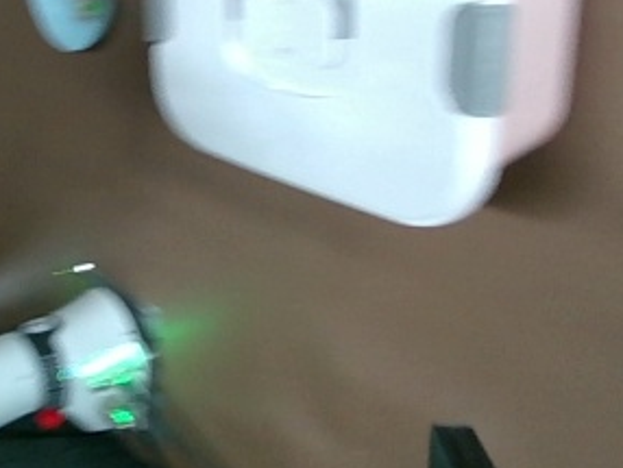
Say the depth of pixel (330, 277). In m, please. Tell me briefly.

Measured from the camera, pixel (330, 277) is 0.866m away.

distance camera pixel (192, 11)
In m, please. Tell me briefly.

The z-distance from the camera to pixel (192, 11) is 0.651m.

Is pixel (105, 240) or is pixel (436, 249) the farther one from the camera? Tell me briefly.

Of pixel (105, 240) and pixel (436, 249), the more distant from the viewpoint is pixel (105, 240).

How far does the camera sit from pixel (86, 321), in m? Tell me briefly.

The depth of pixel (86, 321) is 1.159m.

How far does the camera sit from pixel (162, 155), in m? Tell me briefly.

Pixel (162, 155) lies at roughly 1.023m from the camera.

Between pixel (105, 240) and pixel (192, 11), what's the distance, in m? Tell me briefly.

The distance from pixel (105, 240) to pixel (192, 11) is 0.595m.

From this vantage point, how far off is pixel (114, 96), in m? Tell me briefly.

Relative to the camera, pixel (114, 96) sits at a depth of 1.066m.

